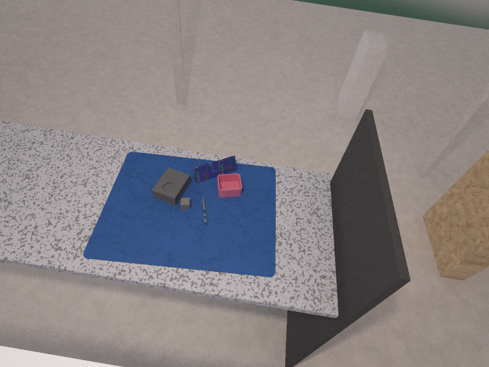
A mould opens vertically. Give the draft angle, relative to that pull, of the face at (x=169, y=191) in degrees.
80
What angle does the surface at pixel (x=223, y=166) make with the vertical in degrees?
26
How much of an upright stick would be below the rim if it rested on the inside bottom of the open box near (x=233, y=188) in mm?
37
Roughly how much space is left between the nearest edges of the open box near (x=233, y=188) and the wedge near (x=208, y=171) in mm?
25
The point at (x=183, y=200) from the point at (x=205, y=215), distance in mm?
83
